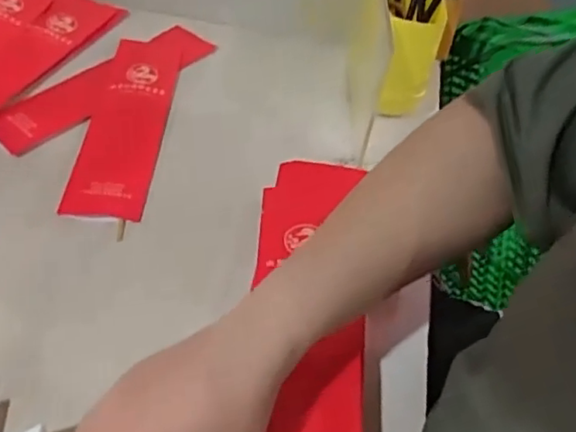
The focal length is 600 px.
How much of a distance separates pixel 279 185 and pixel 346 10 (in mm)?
301

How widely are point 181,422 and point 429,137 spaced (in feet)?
0.74

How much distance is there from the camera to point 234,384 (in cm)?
32.1

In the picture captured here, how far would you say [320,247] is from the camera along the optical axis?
367 millimetres

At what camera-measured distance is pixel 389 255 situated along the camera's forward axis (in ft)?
1.20

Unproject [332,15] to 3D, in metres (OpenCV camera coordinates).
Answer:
(0.054, -0.243, 0.723)

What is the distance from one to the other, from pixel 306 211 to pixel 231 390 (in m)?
0.22

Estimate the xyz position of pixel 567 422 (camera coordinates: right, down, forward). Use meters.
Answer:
(0.113, 0.083, 0.247)

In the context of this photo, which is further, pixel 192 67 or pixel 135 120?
pixel 192 67

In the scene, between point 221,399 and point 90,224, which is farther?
point 90,224

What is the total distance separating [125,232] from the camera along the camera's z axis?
54.7cm

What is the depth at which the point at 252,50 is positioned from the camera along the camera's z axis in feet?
2.42

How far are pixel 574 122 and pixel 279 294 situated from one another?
7.25 inches

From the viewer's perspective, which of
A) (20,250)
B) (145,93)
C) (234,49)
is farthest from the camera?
(234,49)

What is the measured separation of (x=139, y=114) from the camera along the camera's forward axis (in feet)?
2.11

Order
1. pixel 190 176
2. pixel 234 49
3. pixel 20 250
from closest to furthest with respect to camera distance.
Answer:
pixel 20 250, pixel 190 176, pixel 234 49

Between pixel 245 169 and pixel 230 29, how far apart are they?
237mm

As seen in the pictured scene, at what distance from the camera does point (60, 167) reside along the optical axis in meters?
0.59

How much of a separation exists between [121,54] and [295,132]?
9.27 inches

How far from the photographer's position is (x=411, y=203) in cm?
36.8

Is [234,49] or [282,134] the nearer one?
[282,134]

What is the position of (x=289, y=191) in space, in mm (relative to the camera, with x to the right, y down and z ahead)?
(1, -21, 528)

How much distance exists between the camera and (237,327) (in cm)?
34.1
